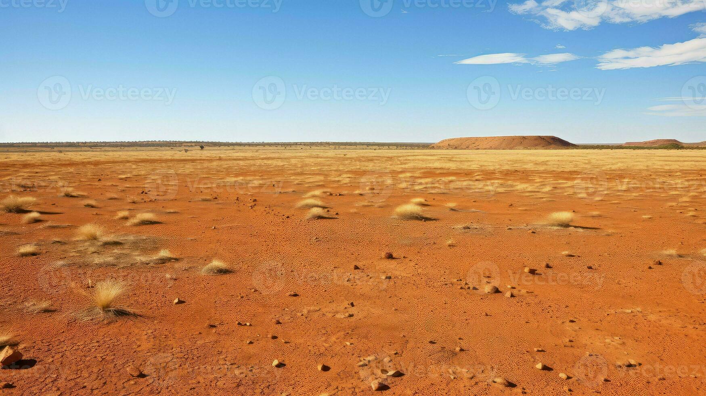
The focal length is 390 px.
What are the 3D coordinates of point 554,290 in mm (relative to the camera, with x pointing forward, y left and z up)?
(7988, -4067, -1866)

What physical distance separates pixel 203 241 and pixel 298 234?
2907 mm

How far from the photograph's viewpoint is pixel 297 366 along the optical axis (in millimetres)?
5207

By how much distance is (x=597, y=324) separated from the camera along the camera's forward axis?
6.40 m

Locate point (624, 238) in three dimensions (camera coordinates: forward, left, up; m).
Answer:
(12.16, -8.36, -1.24)

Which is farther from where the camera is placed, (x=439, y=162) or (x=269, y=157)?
(x=269, y=157)

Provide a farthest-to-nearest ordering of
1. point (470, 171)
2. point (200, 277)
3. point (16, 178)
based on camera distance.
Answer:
point (470, 171), point (16, 178), point (200, 277)

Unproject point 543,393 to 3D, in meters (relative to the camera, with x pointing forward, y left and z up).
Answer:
(4.64, -2.23, -2.30)

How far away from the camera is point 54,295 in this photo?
7.27m

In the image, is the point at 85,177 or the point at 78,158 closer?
the point at 85,177

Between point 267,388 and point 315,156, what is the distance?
229 feet

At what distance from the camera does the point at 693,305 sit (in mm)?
7039

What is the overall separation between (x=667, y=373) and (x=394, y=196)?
1733 cm

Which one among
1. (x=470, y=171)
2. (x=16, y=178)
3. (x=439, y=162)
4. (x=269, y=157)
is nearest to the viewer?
(x=16, y=178)

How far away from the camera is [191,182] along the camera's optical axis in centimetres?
3070

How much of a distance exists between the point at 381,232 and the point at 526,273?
17.4 feet

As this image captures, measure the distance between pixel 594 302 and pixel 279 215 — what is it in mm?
11964

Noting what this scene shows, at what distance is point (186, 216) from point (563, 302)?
45.3 ft

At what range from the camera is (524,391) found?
15.4 feet

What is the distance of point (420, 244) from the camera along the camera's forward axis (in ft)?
38.4

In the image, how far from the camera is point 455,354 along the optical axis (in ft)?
18.0

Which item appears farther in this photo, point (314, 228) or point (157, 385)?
point (314, 228)

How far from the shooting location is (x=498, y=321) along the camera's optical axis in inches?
258
